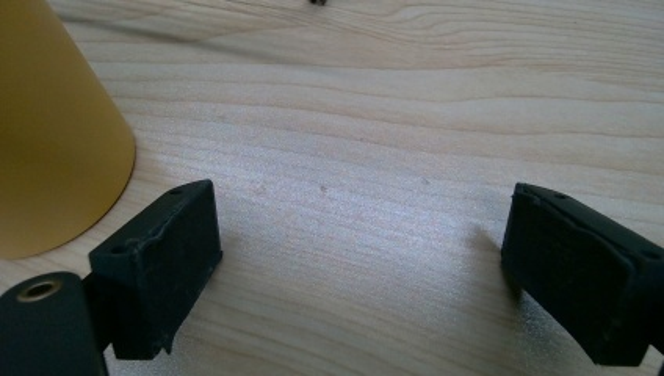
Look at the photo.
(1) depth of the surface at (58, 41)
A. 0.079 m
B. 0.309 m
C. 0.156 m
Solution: A
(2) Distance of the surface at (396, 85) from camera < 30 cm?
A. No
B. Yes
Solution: B
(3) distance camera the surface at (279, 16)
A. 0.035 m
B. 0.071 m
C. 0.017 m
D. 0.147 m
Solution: D
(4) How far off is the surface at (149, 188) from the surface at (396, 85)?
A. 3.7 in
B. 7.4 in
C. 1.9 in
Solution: A
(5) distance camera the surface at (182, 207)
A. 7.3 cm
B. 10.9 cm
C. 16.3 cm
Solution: A
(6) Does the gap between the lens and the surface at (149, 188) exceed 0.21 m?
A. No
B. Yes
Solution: A
